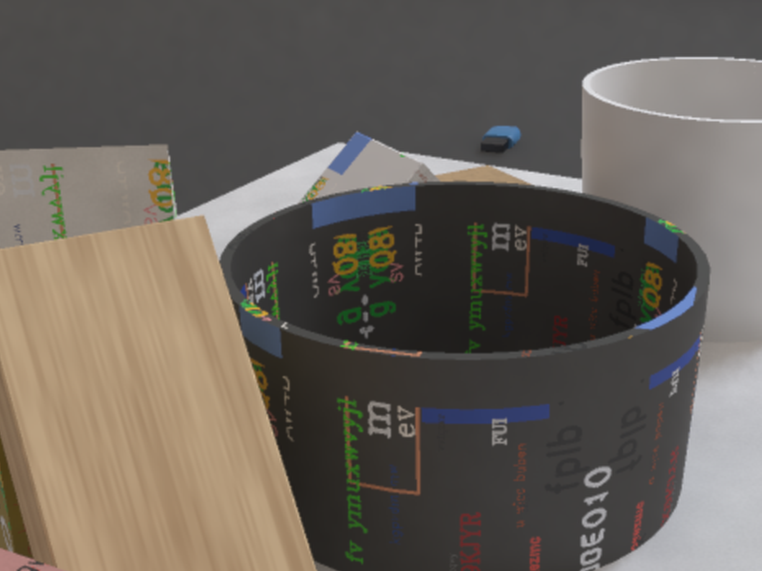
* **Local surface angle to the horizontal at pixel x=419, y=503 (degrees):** 88°
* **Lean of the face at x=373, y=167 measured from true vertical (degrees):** 48°
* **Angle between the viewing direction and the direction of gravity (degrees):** 68°
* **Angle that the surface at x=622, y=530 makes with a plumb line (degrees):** 2°
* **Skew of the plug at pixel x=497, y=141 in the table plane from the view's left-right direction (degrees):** 71°
